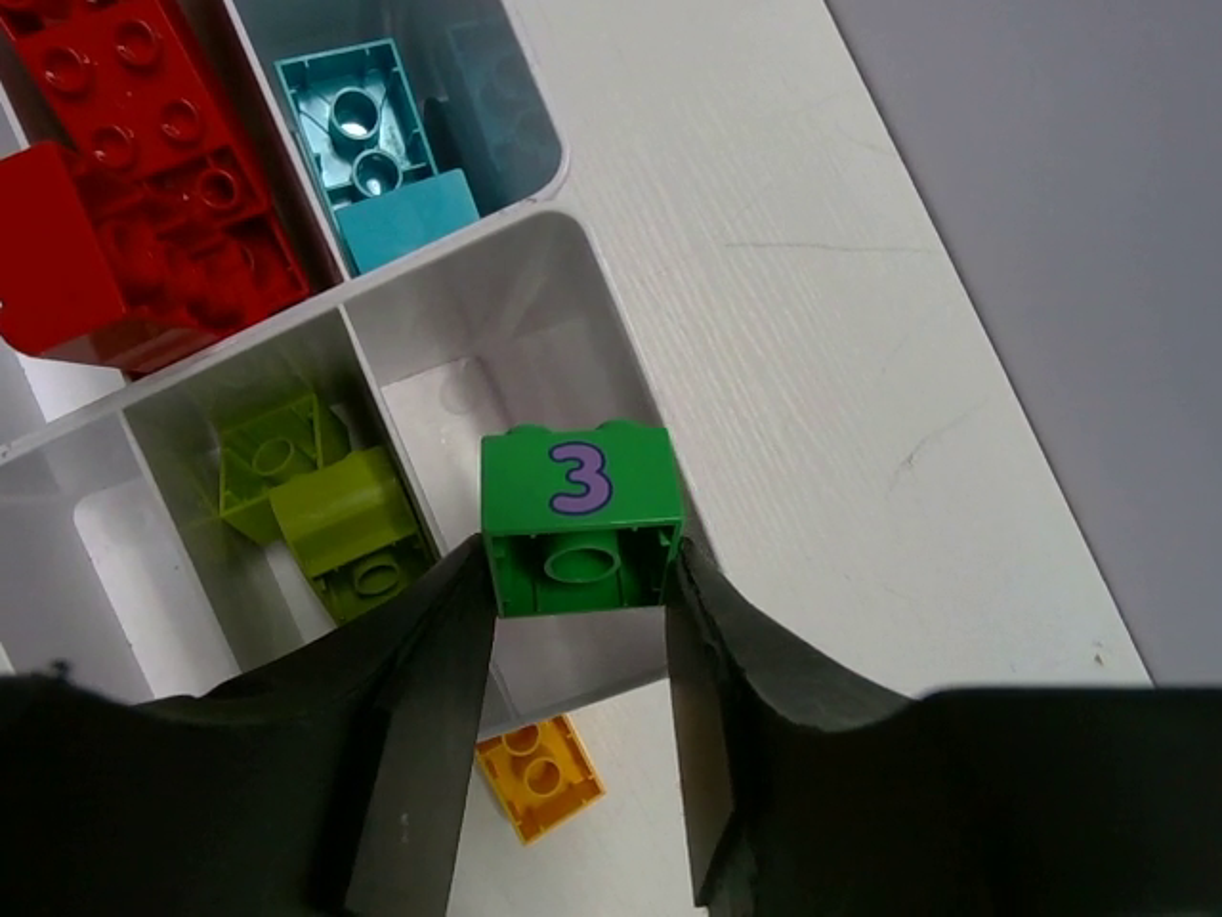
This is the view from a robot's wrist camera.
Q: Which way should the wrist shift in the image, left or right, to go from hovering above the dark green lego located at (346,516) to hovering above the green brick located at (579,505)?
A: right
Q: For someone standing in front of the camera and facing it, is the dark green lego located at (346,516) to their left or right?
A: right
